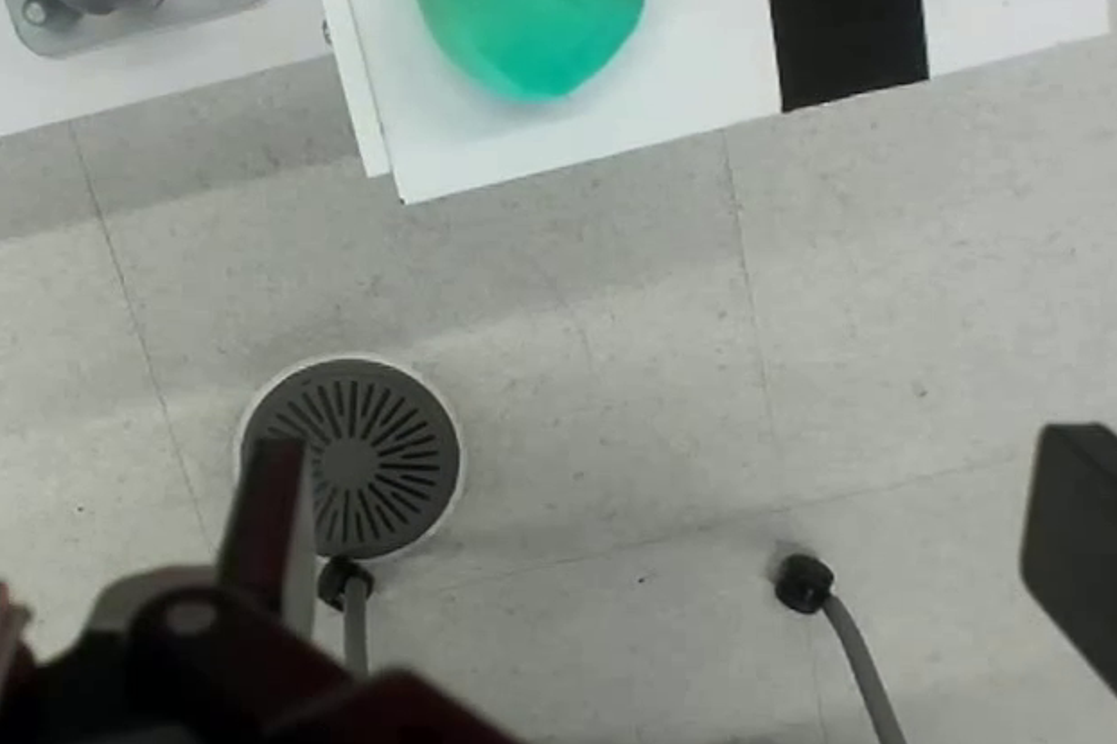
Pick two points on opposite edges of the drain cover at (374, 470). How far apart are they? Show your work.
Actual size ≈ 21.4 cm
Edges: (300, 370), (423, 536)
Size in the image = √((423 − 300)² + (536 − 370)²) = 207 px
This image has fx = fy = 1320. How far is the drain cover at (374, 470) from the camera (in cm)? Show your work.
Distance from the camera = focal length × actual size / size in the image = 1320 × 21.4 / 207 = 136.5 cm
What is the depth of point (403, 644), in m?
1.43
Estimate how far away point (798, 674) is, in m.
1.46
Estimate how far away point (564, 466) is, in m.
1.37
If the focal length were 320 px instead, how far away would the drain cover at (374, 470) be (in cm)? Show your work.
Distance from the camera = focal length × actual size / size in the image = 320 × 21.4 / 207 = 33.1 cm
